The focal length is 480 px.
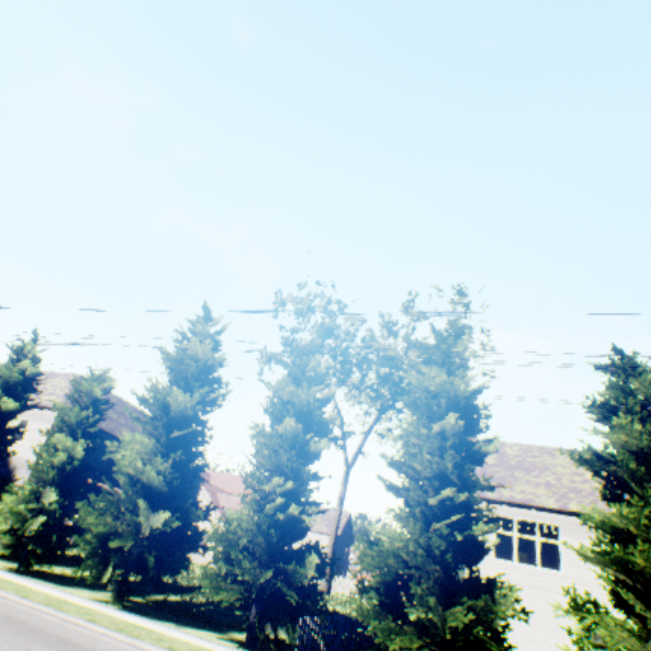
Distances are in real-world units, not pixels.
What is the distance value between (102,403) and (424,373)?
14.8 metres

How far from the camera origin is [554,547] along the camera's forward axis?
32019 millimetres

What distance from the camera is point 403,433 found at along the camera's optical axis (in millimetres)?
17926

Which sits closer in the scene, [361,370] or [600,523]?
[600,523]

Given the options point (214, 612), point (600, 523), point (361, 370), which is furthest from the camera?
point (361, 370)

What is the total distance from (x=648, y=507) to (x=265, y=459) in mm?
11223

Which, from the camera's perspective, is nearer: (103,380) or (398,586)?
(398,586)

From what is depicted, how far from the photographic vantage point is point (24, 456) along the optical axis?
3062 centimetres

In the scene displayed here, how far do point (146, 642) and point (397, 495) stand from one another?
8383 millimetres

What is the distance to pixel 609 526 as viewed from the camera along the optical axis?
47.3 feet

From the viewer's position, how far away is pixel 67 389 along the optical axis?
3535 cm

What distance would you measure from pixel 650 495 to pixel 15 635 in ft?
53.8

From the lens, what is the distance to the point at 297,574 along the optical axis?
51.6 feet

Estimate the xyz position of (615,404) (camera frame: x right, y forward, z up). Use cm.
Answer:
(871, 1572, -242)

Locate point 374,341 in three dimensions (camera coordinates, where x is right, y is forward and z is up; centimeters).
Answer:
(352, 3732, -126)

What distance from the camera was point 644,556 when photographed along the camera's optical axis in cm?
1325

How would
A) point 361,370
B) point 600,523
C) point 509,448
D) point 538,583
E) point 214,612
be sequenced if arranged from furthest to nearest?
point 361,370 > point 509,448 > point 538,583 > point 214,612 > point 600,523

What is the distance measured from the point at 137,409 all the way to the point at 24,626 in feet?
119

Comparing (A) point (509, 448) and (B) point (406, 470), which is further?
(A) point (509, 448)

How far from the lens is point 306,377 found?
765 inches

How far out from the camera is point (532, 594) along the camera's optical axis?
2278 centimetres

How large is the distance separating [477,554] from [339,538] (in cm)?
7090

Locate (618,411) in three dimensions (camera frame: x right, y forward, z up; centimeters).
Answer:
(871, 1557, -258)
